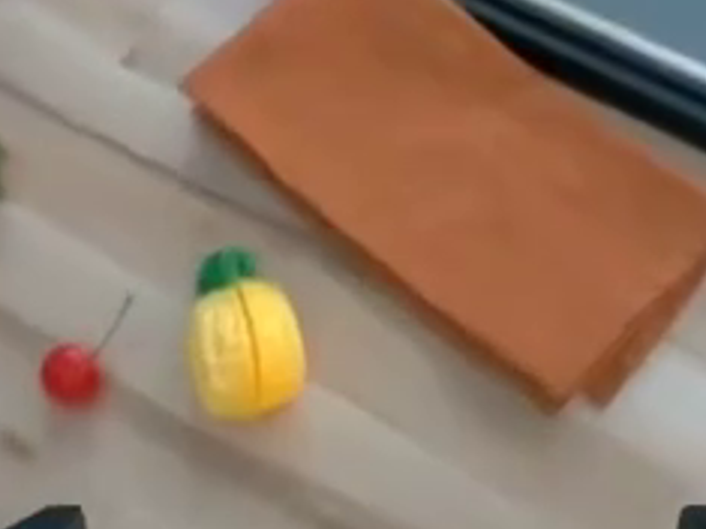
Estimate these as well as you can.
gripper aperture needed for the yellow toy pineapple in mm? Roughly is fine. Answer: approximately 44 mm
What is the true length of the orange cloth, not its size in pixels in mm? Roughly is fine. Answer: approximately 231 mm
